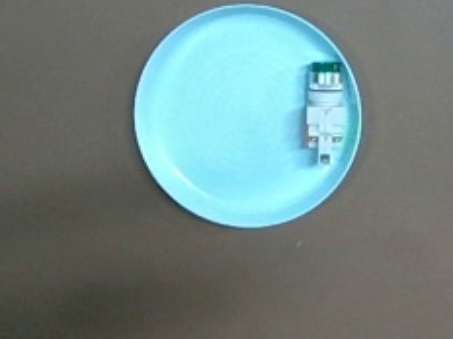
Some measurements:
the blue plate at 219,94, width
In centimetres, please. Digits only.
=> 18.4
